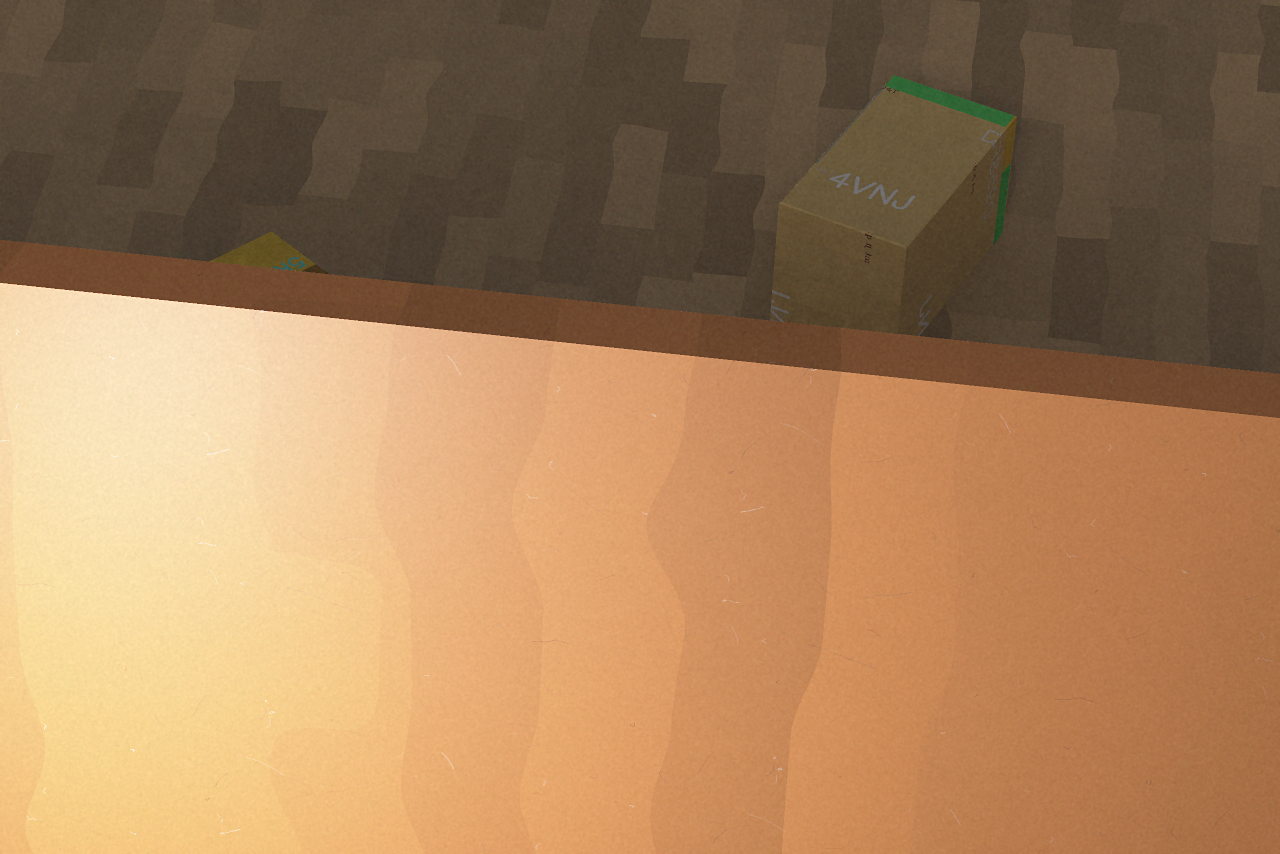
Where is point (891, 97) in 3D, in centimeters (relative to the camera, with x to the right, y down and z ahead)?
(12.5, -16.4, 205.5)

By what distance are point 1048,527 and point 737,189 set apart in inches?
36.58

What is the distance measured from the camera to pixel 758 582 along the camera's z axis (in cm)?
122.8

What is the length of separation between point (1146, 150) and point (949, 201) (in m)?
0.200

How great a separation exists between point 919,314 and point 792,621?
792 mm

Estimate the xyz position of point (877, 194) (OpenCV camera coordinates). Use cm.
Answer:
(11.4, -11.2, 199.3)

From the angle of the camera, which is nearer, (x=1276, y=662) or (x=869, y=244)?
(x=1276, y=662)

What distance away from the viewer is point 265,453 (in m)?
1.219

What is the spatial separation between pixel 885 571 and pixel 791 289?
80.1 centimetres

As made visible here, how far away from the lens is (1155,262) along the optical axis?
208.2 centimetres

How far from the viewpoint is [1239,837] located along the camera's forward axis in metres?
1.271

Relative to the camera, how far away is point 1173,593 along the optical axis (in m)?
1.211

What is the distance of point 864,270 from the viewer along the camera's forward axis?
1982 millimetres

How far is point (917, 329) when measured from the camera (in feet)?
6.629

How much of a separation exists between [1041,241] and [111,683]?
902mm

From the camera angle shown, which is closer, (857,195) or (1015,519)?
(1015,519)

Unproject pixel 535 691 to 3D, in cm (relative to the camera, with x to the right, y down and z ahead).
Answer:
(-3.2, 8.1, 126.7)

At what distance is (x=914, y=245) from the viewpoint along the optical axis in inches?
77.60

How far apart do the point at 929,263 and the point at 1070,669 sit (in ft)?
2.564

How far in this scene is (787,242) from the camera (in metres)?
1.996

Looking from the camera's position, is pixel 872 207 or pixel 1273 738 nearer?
pixel 1273 738
